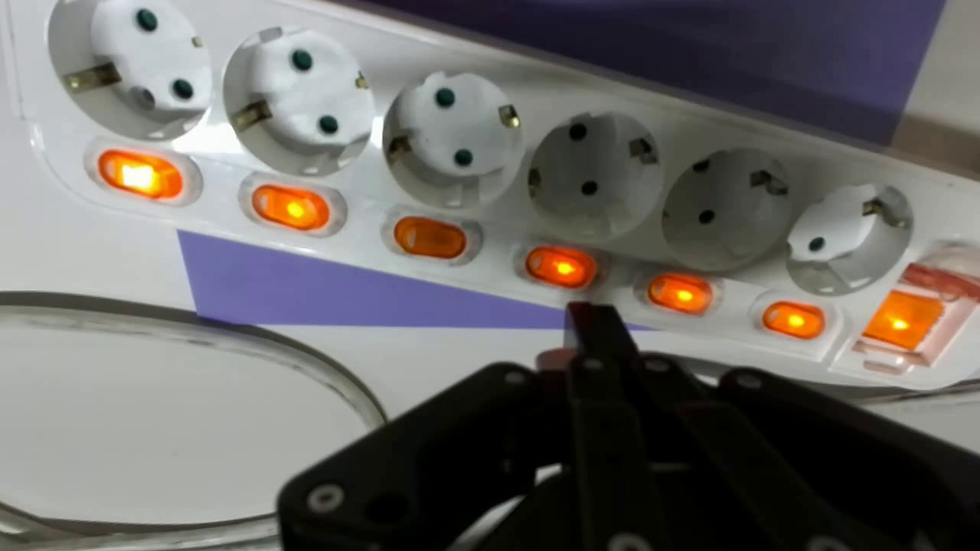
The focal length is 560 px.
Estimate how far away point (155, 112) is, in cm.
16.4
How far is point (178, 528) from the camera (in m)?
0.286
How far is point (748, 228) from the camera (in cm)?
18.4
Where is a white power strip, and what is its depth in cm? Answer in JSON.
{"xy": [685, 213], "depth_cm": 18.7}
